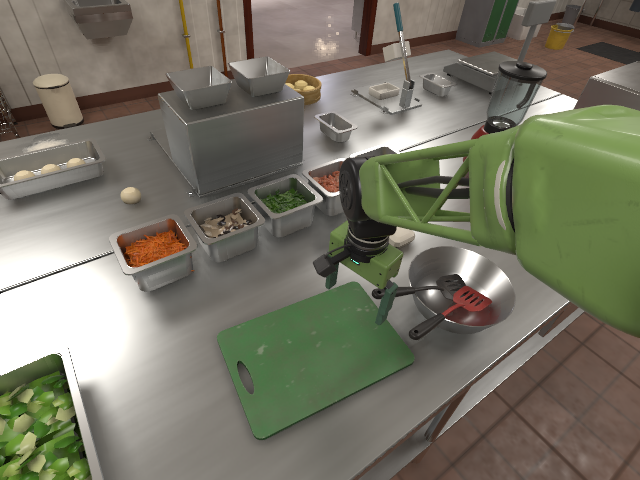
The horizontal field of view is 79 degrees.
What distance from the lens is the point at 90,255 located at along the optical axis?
1049mm

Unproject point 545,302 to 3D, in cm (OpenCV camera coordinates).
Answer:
(59.0, 16.4, 101.6)

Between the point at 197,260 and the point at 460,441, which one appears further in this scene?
the point at 460,441

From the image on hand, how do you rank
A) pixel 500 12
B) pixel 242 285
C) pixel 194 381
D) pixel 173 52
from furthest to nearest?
1. pixel 500 12
2. pixel 173 52
3. pixel 242 285
4. pixel 194 381

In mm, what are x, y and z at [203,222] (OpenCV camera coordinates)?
(-329, -49, 1096)

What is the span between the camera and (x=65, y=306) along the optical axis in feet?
3.035

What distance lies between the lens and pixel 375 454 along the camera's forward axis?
72.4 centimetres

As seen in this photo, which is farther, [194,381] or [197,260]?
[197,260]

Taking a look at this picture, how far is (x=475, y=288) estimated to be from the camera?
3.300ft

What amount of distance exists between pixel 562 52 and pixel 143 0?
18.227ft

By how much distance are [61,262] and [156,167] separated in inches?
18.88

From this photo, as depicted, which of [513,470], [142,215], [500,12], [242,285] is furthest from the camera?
[500,12]

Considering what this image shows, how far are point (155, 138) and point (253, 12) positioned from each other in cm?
583.3

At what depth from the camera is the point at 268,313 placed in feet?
3.049

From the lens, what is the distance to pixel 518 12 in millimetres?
6091

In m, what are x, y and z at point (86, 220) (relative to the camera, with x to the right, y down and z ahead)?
(-0.691, -0.058, 1.150)

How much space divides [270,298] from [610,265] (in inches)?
33.74

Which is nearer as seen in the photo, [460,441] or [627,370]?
[460,441]

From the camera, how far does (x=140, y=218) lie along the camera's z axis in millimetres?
1169

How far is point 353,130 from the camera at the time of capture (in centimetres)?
165.4

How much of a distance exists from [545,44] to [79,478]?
7.167m

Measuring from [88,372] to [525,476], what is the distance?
1.598 m

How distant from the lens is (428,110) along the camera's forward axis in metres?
1.842
